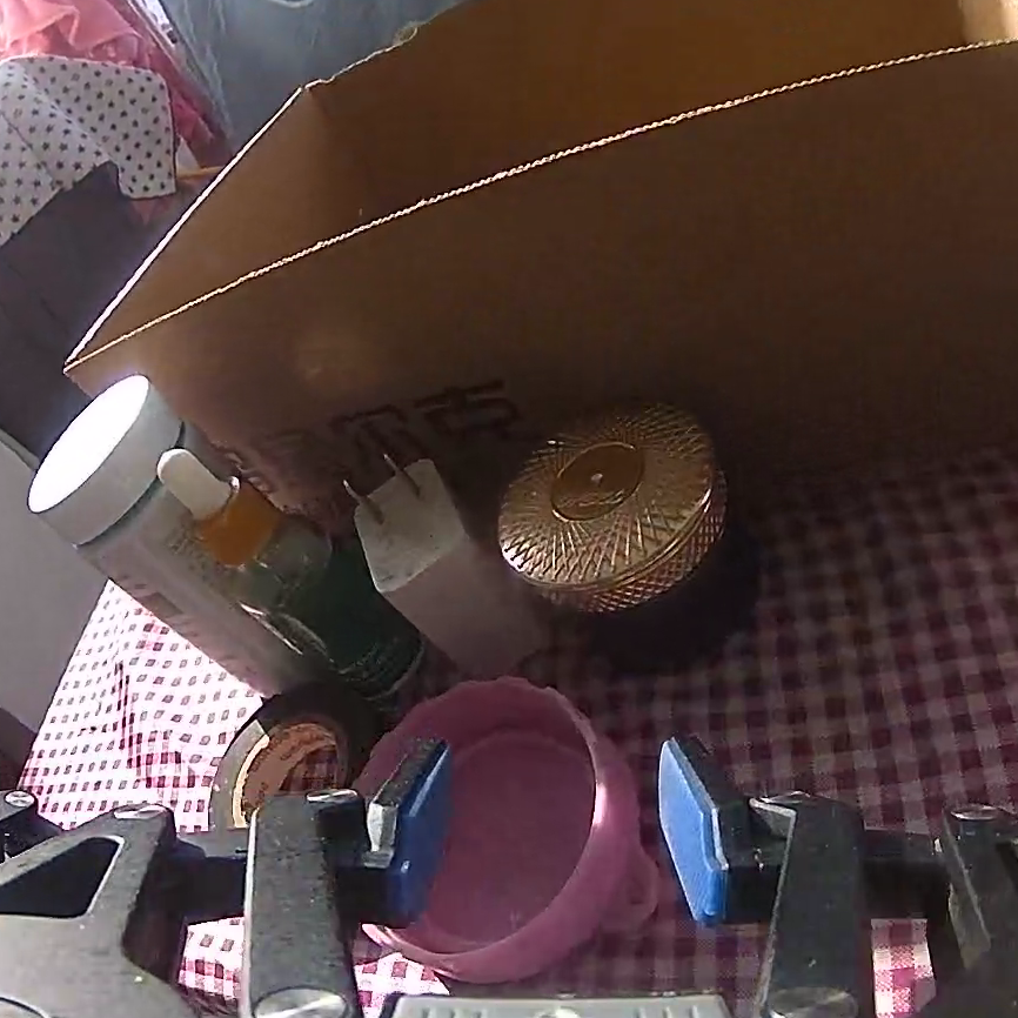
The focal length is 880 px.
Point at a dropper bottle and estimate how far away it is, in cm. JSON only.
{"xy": [301, 580], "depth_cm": 22.4}
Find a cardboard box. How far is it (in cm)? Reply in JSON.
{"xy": [757, 166], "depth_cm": 16.0}
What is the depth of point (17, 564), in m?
0.925
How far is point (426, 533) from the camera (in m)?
0.218
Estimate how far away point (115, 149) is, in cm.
113.4
